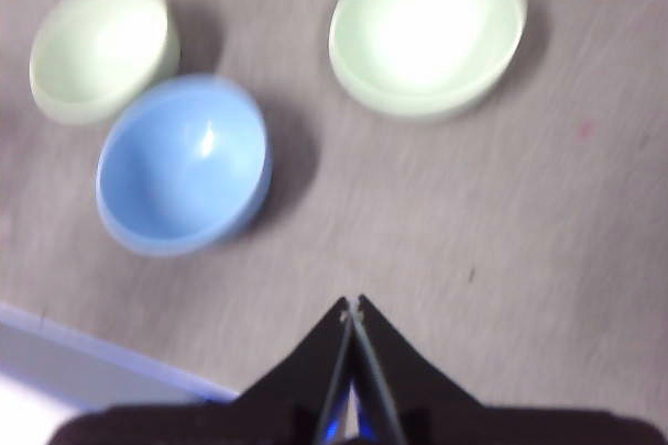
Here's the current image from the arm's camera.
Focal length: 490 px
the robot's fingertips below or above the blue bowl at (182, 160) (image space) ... below
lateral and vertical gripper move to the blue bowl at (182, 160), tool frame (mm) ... left: 145 and down: 39
